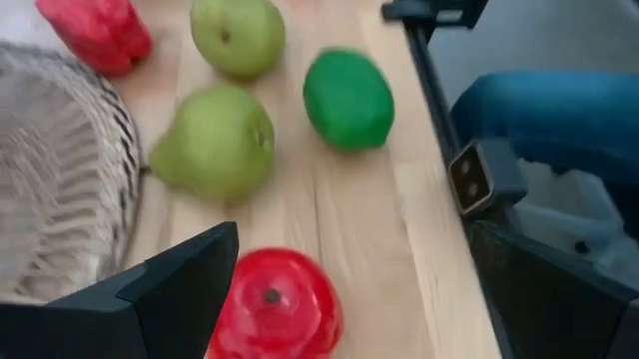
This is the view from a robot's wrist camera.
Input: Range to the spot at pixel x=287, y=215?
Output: Around 25.0 cm.
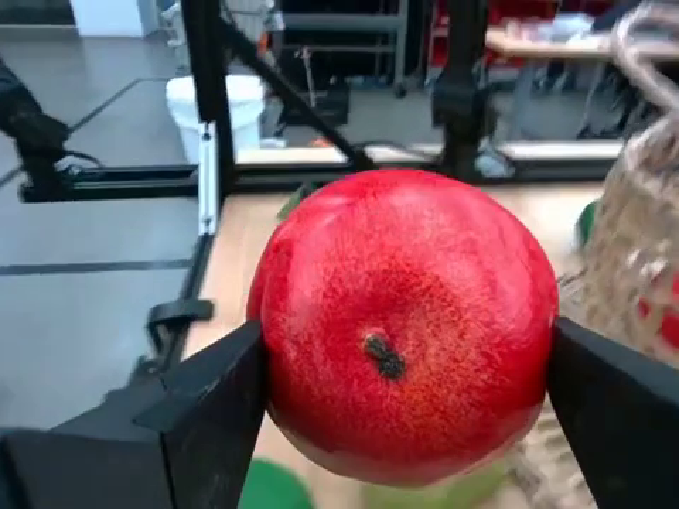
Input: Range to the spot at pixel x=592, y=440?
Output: Around 8.2 cm.
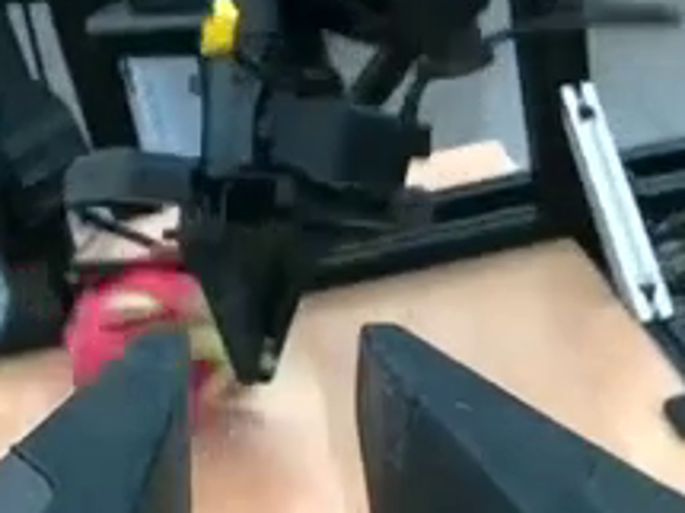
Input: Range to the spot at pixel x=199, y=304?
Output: Around 58.2 cm.
